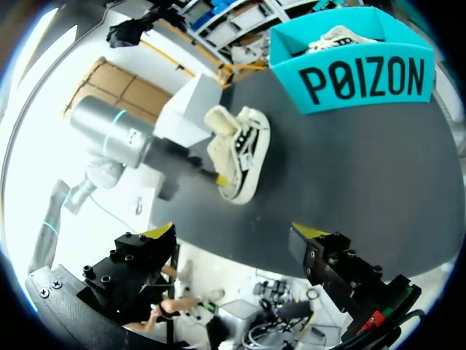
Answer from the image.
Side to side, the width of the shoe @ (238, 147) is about 5.4 in.
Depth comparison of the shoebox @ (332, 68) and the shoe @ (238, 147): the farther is the shoe.
